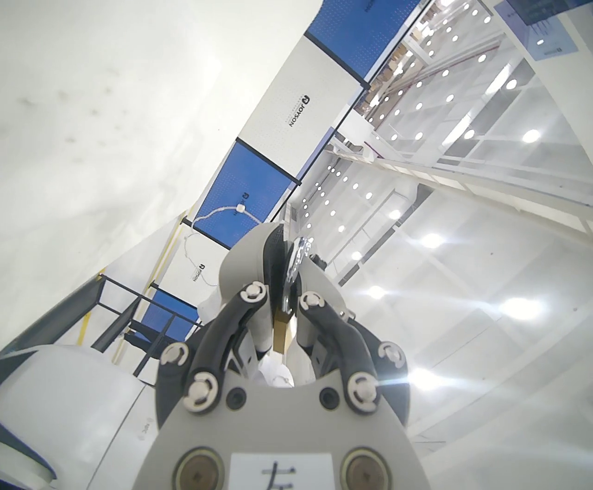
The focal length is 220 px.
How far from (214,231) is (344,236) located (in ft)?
28.394

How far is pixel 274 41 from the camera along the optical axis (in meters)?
0.362

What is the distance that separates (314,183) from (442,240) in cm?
828.9

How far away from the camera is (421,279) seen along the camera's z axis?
7358 millimetres

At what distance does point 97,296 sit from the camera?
7.145 feet

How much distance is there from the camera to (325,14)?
7.484 feet

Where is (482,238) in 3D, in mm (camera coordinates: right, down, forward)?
(5564, -203, 6076)

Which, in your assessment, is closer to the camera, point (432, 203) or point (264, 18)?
point (264, 18)

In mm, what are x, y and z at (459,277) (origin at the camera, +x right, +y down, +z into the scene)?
(4999, 923, 6247)

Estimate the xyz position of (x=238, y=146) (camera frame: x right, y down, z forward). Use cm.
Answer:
(-67.2, -135.0, 299.9)

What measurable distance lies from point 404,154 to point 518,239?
244.80 inches

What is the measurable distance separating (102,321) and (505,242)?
876.6 centimetres

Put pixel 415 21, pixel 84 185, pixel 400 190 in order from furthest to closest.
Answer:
pixel 400 190 > pixel 415 21 > pixel 84 185

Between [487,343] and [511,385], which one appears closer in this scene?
[511,385]

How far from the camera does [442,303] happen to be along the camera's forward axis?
642.8cm

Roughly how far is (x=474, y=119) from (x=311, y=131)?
863.0 centimetres

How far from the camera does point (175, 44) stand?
172 millimetres

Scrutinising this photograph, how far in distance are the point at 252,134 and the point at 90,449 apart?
124.80 inches

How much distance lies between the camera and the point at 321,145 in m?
2.903

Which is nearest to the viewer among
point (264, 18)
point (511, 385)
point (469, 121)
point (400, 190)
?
point (264, 18)

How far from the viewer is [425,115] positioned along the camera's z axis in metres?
9.514

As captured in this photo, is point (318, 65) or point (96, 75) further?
point (318, 65)

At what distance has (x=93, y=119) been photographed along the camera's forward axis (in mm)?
148
